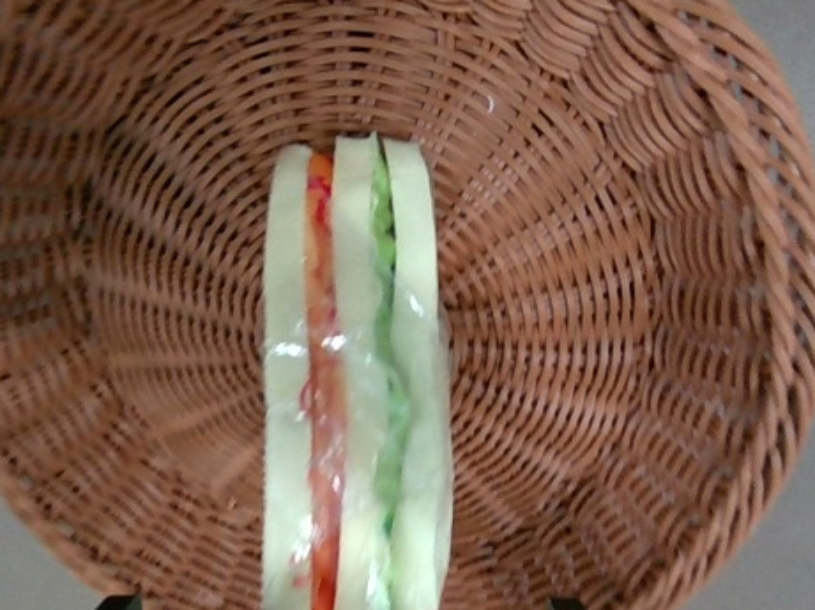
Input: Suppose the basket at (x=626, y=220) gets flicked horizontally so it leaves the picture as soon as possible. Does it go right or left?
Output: Right.
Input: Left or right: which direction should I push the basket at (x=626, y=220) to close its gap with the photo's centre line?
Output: Left.
